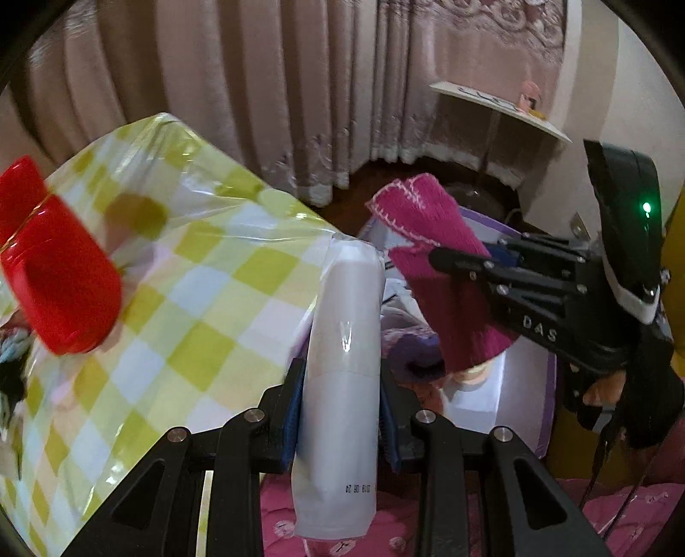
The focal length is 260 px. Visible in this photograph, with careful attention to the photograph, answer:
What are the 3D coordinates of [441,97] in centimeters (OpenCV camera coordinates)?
(62.4, -118.4, 119.2)

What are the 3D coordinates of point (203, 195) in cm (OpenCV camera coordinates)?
(-18.0, -12.9, 30.3)

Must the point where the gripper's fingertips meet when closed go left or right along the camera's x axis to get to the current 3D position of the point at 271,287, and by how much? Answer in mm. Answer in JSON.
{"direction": "left", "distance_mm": 67}

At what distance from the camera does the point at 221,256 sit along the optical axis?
0.28m

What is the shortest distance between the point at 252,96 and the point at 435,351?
80.8cm

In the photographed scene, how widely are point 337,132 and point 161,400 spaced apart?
3.962 feet

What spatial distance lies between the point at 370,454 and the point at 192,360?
19.0 cm

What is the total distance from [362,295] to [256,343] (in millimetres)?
139

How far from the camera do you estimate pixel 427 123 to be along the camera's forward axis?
1.32 meters

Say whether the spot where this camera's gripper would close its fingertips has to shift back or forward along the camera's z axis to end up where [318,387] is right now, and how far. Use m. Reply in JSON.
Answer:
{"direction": "back", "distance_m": 0.039}

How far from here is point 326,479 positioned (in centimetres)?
7.0

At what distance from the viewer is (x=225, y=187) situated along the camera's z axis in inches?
12.14

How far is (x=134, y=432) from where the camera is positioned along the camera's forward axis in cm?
15.8

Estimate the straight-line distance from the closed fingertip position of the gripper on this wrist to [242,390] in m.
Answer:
0.11

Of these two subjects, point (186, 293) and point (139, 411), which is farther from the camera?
point (186, 293)

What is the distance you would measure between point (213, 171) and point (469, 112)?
5.276ft

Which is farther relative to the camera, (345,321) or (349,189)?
(349,189)

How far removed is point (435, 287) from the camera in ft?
0.57

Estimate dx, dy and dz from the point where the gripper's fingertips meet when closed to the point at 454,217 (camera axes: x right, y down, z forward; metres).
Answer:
(0.079, -0.086, 0.033)

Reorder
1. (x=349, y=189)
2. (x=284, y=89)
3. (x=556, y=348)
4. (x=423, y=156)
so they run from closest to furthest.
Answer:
(x=556, y=348) < (x=284, y=89) < (x=349, y=189) < (x=423, y=156)

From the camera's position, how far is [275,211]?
12.52 inches

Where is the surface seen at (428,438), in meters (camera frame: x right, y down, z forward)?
(0.028, 0.045, 0.069)

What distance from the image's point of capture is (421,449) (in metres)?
0.07

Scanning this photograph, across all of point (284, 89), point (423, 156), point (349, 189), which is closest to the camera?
point (284, 89)

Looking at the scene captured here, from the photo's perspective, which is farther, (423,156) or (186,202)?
(423,156)

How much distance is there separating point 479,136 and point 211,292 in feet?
5.70

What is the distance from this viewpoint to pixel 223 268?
271 mm
